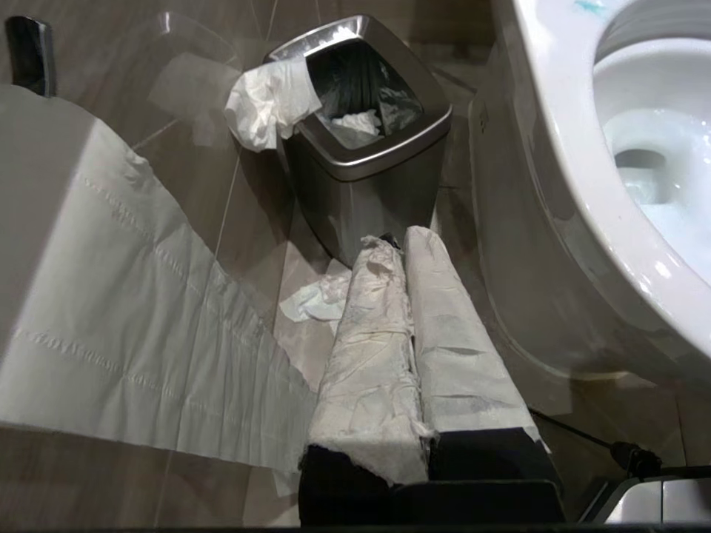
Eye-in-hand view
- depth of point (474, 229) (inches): 34
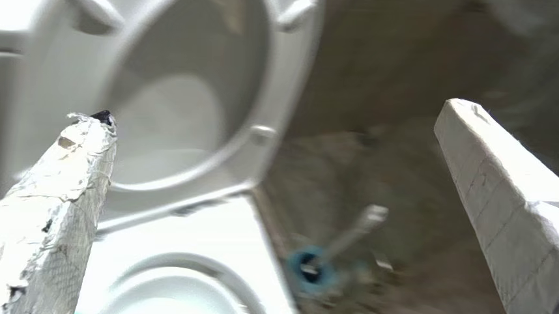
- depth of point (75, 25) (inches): 15
